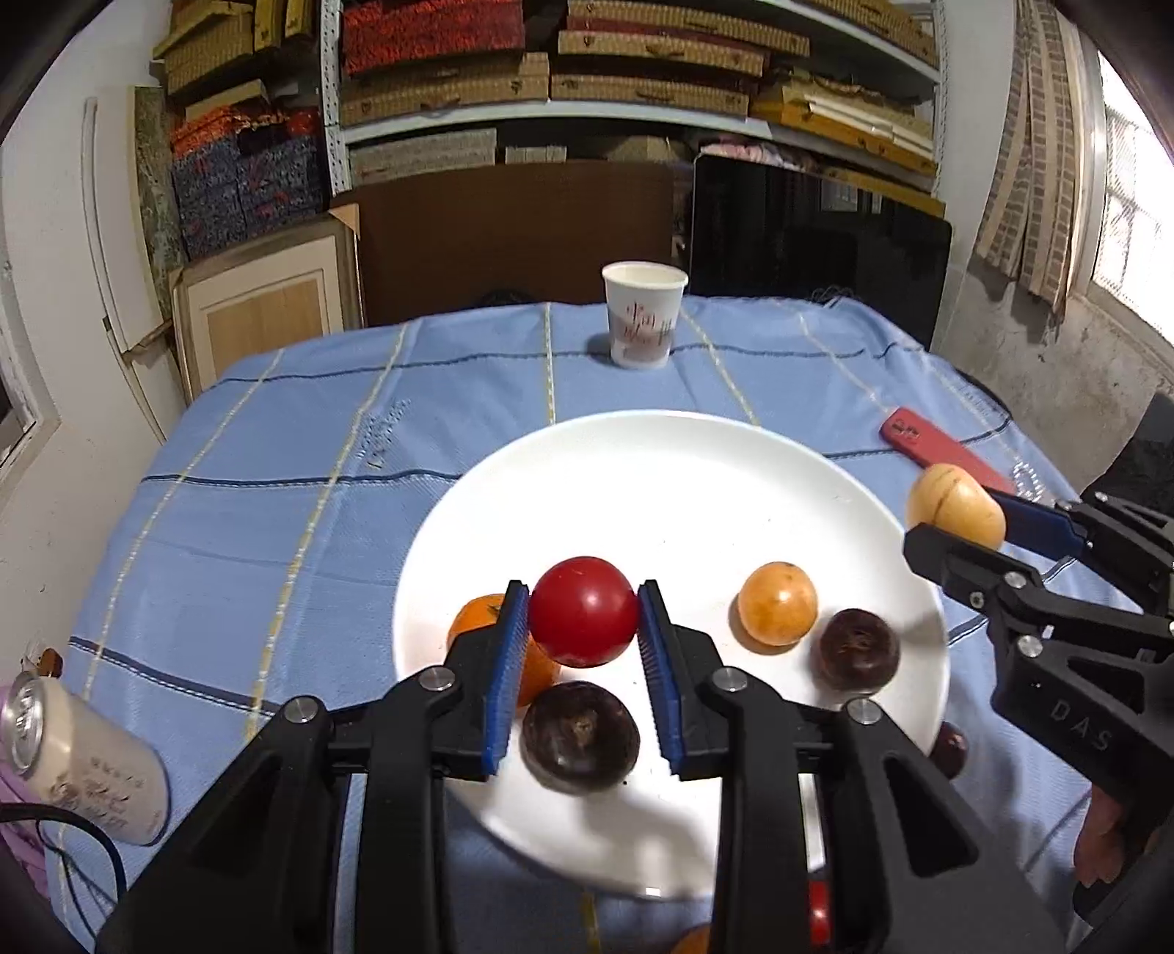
Given the paper cup and the yellow-orange fruit at (776, 604), the object that is smaller in reality is the yellow-orange fruit.
If the robot picked up the red tomato at (584, 624), it would carry it to the yellow-orange fruit at (776, 604) by moving it to the right in the frame.
Distance to the camera of the yellow-orange fruit at (776, 604), compared with the white plate at (661, 470): closer.
To get to the spot where the paper cup at (644, 314) is, the red tomato at (584, 624) should go, by the camera's axes, 51 mm right, 171 mm up and 237 mm forward.
Vertical direction of the white plate at (661, 470) from the red tomato at (584, 624) in the frame: up
Sliding the yellow-orange fruit at (776, 604) over to the paper cup would move it in the image in this vertical direction: up.
